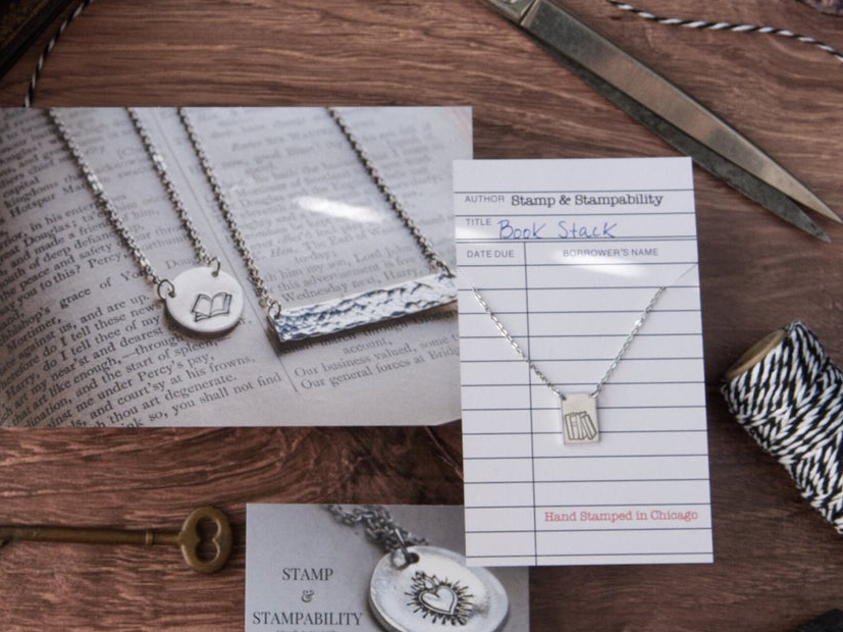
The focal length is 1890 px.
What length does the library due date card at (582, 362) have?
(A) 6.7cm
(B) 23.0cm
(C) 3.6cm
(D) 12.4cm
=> D
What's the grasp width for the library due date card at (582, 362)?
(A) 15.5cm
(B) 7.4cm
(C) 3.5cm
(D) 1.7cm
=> B
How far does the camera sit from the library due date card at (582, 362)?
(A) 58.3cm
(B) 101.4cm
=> A
